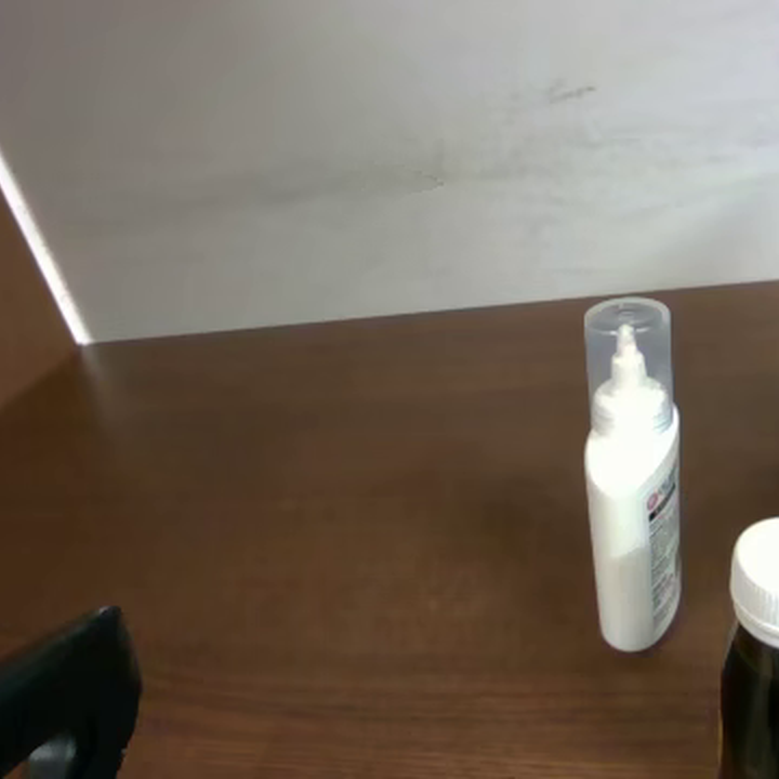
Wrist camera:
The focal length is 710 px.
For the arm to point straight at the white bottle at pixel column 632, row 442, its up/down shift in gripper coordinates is 2.0 in down.
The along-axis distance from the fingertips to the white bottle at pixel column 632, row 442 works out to 5.6 in.
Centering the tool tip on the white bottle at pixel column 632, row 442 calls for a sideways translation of 2.1 in right.
